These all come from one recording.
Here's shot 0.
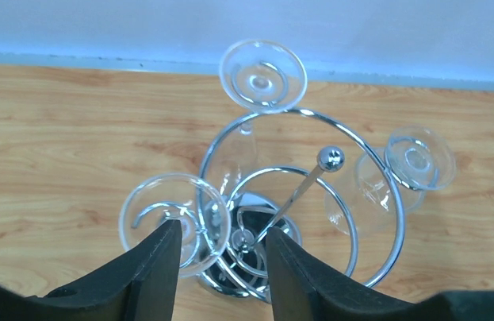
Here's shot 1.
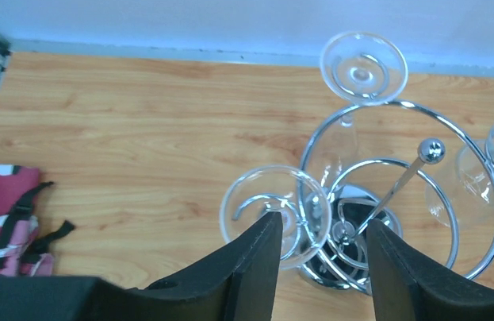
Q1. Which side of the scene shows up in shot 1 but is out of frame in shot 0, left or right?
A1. Left

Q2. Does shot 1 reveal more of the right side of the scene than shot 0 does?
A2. No

